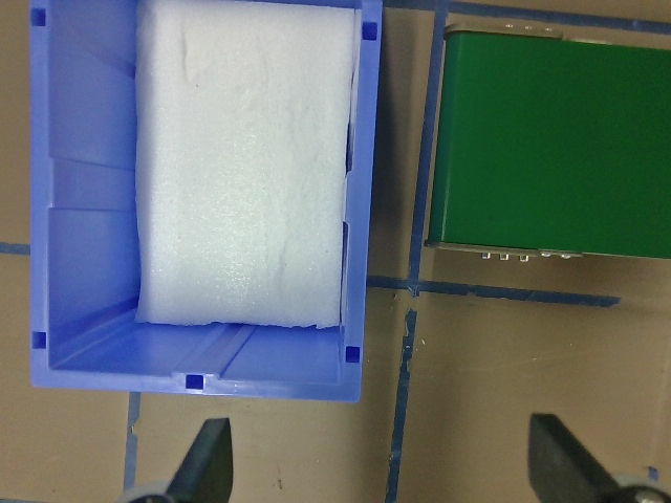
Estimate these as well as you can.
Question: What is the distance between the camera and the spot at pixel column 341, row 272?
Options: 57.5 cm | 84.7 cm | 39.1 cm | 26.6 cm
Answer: 39.1 cm

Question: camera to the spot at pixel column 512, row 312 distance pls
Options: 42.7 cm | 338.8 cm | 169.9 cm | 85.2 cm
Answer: 42.7 cm

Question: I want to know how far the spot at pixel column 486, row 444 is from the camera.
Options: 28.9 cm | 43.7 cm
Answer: 43.7 cm

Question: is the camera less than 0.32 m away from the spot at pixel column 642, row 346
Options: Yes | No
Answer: No

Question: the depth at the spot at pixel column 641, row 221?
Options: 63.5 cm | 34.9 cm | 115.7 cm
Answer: 34.9 cm

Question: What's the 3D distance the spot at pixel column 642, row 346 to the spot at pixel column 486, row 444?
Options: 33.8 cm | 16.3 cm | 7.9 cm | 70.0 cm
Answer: 16.3 cm

